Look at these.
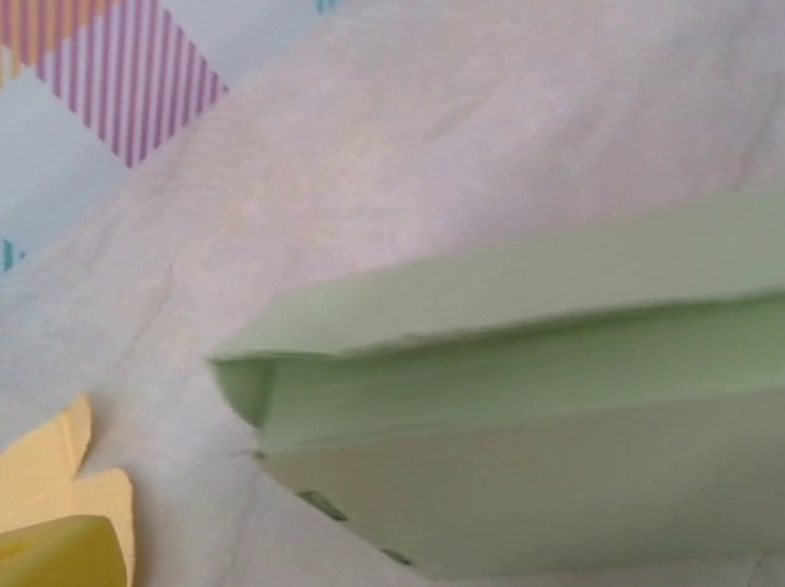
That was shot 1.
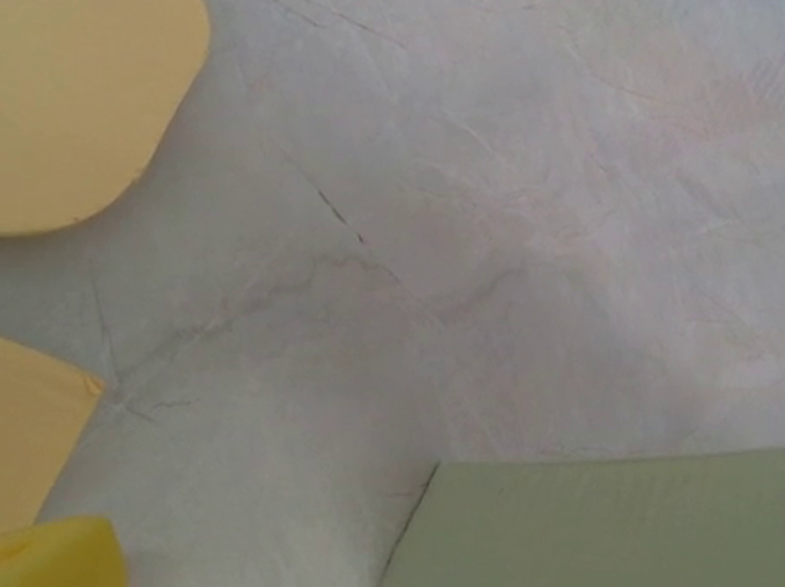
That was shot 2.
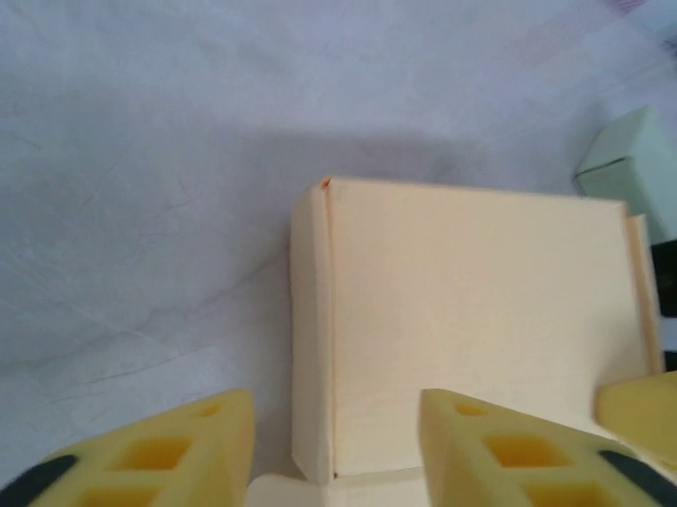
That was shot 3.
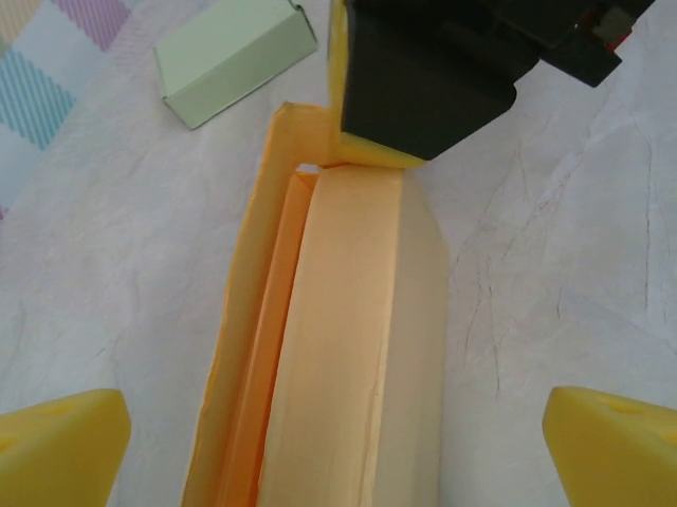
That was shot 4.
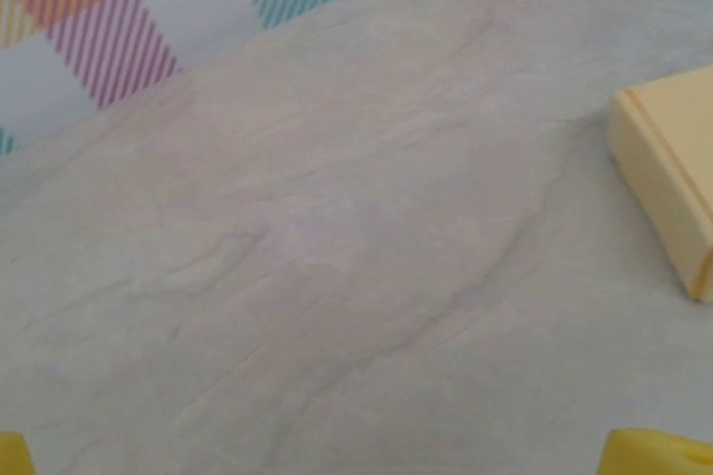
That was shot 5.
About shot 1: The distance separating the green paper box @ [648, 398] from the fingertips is 5.1 centimeters.
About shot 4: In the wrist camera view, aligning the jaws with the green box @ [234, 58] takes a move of 8.8 centimeters to the left and 6.8 centimeters up.
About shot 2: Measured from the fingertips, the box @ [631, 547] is 4.3 centimeters away.
